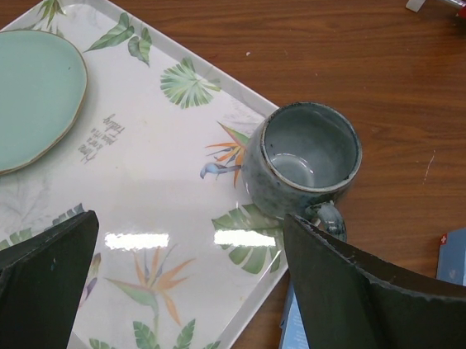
Q: I'm trying to figure out the layout here. Is the tray at [187, 264] on the left or the right of the mug in the photo?
A: Left.
Q: Does the plate at [11, 89] have to move left or right to be centred horizontally in the picture?
A: Right.
Q: To get the tray at [187, 264] to the mug, which way does it have to go in the frame: down or up?
A: Up.
Q: In the image, should the mug move up or down to reach the plate at [11, 89]?
A: Up.
